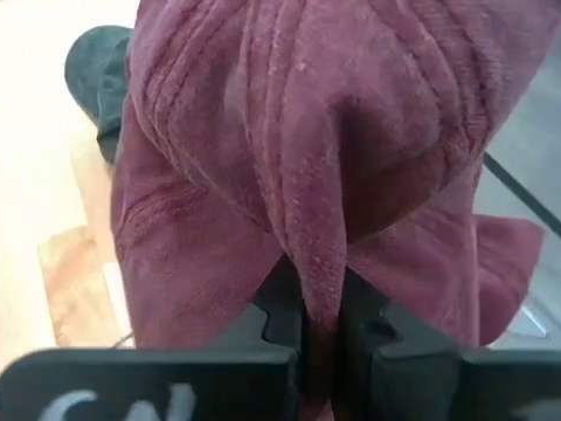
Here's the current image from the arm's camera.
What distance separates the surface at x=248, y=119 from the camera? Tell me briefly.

I'd say 9.1 centimeters.

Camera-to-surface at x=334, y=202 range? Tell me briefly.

Close to 8.4 centimeters.

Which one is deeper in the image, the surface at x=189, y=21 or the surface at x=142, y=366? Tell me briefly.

The surface at x=189, y=21, I'd say.

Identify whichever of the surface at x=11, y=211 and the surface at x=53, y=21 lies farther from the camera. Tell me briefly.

The surface at x=53, y=21 lies farther out.

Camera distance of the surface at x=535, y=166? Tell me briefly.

Looks like 163.1 centimeters.

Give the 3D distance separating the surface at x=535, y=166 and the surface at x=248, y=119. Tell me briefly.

188.8 centimeters

